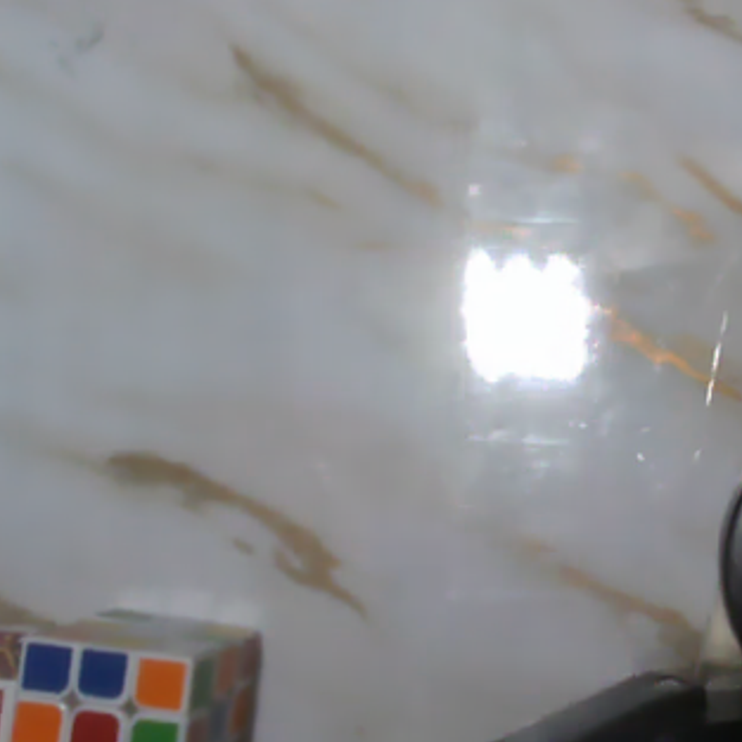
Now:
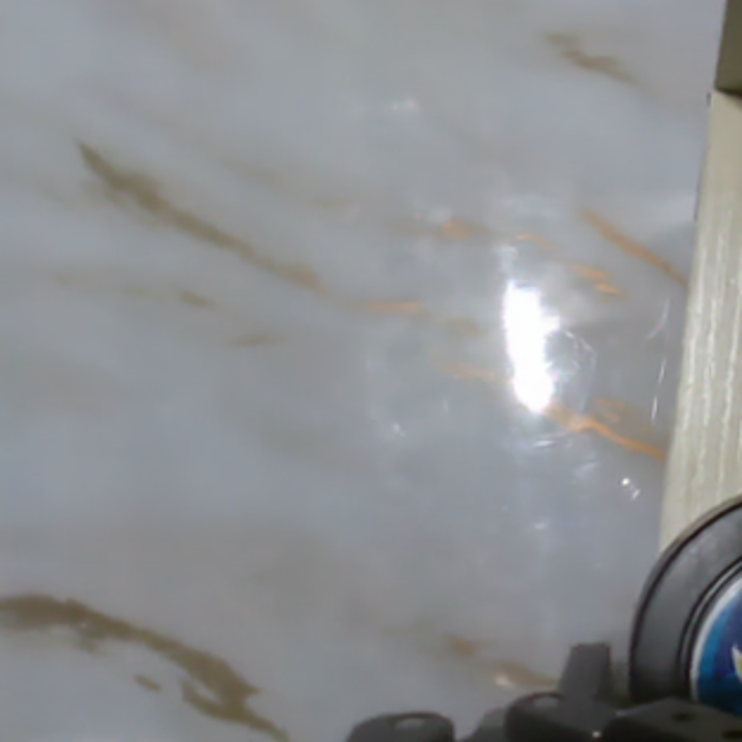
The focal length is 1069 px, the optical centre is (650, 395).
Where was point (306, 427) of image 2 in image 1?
[412, 330]
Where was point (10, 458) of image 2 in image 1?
[140, 326]
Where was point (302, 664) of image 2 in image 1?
[385, 544]
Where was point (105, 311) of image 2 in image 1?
[240, 202]
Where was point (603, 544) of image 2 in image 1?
[670, 468]
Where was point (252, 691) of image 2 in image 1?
[336, 563]
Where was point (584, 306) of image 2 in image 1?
[676, 248]
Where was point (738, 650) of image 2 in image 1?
out of view
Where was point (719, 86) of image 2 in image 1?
out of view
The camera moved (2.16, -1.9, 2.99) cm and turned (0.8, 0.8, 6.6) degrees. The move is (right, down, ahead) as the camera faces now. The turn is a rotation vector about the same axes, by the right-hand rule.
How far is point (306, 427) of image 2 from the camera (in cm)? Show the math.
In image 1: (412, 330)
Lens distortion: small
Corrected for the turn = (412, 330) rotated by (-0.8, -0.8, -6.6) degrees = (391, 373)
Parallax in x = 391 - 306 = 85 px
Pixels from centre = 391 - 650 = -259 px
Depth = (focal length · move right - pixels from centre · move ahead) / parallax = (1069 · 2.16 - (-259) · 2.99) / 85 = (2309.04 - (-774.41)) / 85 = 3083.45 / 85 = 36.3 cm
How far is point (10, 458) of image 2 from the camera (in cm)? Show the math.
In image 1: (140, 326)
Lens distortion: small
Corrected for the turn = (140, 326) rotated by (-0.8, -0.8, -6.6) degrees = (118, 401)
Parallax in x = 118 - 10 = 108 px
Pixels from centre = 118 - 650 = -532 px
Depth = (focal length · move right - pixels from centre · move ahead) / parallax = (1069 · 2.16 - (-532) · 2.99) / 108 = (2309.04 - (-1590.68)) / 108 = 3899.72 / 108 = 36.1 cm
